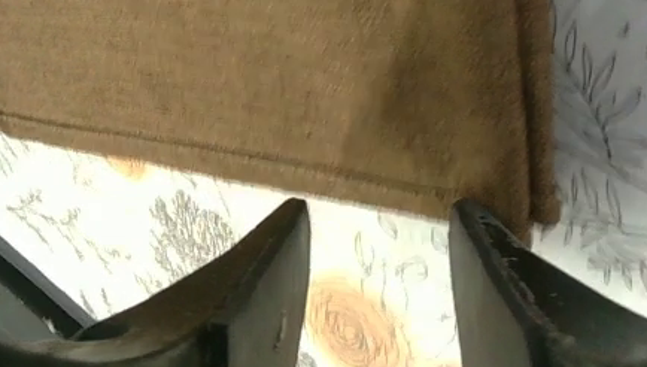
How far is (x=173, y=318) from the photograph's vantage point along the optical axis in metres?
0.08

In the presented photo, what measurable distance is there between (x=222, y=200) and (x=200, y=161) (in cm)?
1.7

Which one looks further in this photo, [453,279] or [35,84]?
[35,84]

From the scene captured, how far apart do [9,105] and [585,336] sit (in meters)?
0.25

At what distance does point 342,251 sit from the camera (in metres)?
0.19

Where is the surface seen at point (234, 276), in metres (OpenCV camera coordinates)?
(-0.013, 0.014, 0.099)

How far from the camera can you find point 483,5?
0.13m

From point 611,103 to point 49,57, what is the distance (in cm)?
19.1

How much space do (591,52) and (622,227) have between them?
39 millimetres

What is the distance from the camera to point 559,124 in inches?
5.17

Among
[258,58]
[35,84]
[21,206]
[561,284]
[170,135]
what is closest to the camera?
[561,284]

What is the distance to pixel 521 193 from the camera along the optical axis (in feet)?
0.46

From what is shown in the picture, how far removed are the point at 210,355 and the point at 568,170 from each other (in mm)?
91

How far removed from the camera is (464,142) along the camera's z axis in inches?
5.65

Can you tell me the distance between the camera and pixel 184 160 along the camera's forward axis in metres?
0.21

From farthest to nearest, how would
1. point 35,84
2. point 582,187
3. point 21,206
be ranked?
point 21,206, point 35,84, point 582,187

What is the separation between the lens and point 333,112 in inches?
6.46

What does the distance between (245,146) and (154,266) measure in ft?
0.30

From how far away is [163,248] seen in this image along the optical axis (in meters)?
0.25

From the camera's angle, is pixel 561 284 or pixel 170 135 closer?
pixel 561 284

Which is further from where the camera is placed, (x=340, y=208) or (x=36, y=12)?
(x=36, y=12)

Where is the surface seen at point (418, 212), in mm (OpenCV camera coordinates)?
(24, 7, 161)

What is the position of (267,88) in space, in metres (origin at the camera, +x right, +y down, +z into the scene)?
(-0.015, -0.026, 0.174)
